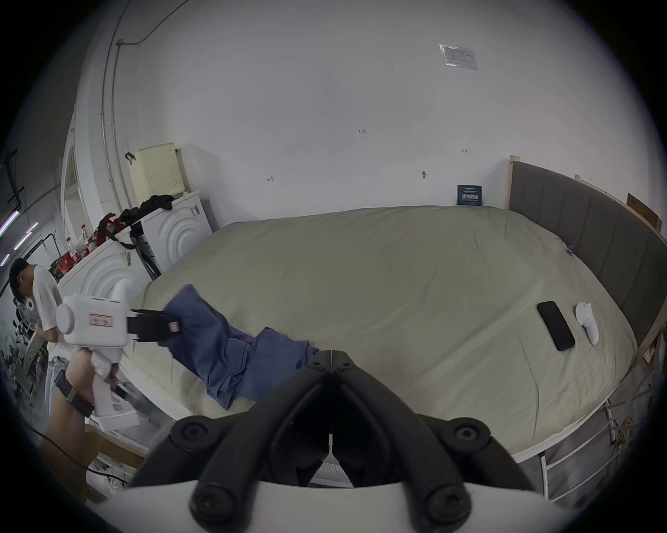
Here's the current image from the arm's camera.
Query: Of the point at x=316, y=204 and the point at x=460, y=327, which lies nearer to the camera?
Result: point at x=460, y=327
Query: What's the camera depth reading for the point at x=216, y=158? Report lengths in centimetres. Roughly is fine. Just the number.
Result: 117
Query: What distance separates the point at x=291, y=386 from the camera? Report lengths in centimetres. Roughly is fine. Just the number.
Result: 7
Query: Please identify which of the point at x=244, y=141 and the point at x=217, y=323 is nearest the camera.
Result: point at x=217, y=323
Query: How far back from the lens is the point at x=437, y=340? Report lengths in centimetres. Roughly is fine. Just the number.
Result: 34
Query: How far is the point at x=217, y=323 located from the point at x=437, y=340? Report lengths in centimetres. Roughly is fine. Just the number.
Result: 44
